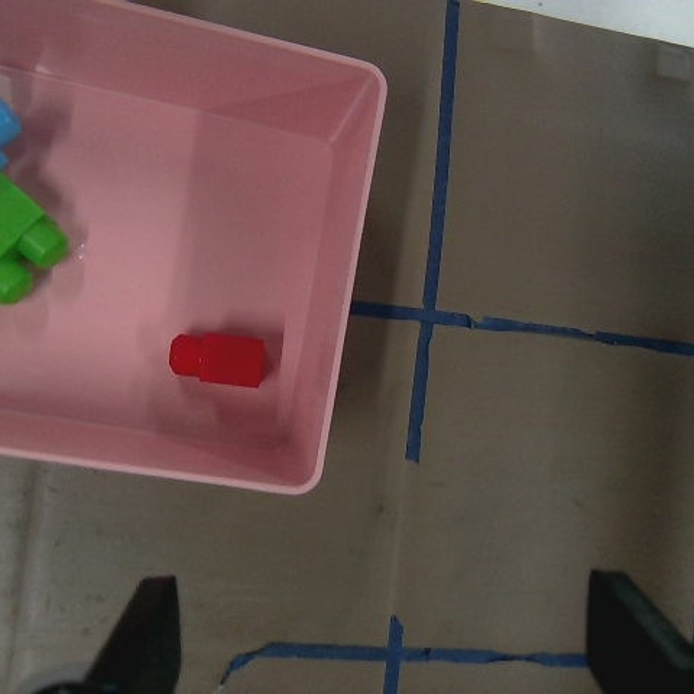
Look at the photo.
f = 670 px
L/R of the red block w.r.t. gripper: left
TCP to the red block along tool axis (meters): 0.277
